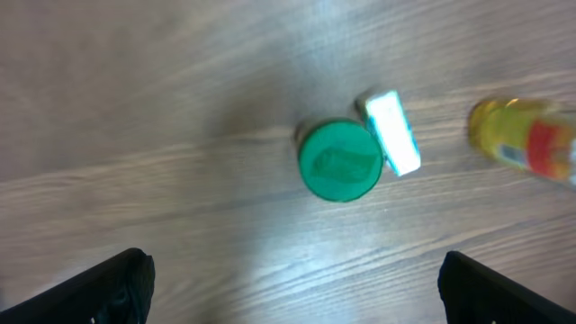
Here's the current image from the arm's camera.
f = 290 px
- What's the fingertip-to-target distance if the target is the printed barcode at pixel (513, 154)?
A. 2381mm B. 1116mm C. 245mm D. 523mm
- C. 245mm
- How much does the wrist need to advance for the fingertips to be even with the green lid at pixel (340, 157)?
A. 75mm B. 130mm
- B. 130mm
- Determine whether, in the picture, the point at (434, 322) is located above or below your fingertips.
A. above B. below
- B. below
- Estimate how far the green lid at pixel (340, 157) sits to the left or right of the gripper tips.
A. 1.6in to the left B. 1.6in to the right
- B. 1.6in to the right
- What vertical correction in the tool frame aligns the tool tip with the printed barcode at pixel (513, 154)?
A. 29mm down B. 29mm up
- A. 29mm down
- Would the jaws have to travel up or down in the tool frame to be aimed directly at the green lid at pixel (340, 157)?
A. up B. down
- B. down
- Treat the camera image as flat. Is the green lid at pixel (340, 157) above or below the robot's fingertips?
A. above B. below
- A. above
